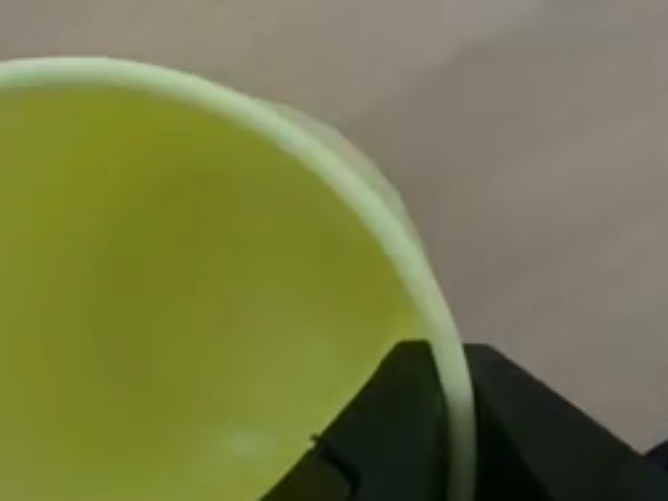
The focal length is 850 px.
* **the small yellow mug at pixel (58, 329) depth value:** 14.8 cm
* **the surface at (635, 158) farther than the surface at (347, 339) by:** 7.3 cm
* **camera-to-surface at (611, 397) distance:** 26.3 cm
* **depth at the surface at (242, 219):** 15.0 cm
* **the surface at (72, 208) depth:** 13.6 cm
* **depth reading for the surface at (187, 271):** 15.5 cm
* **the surface at (407, 397) depth:** 8.8 cm
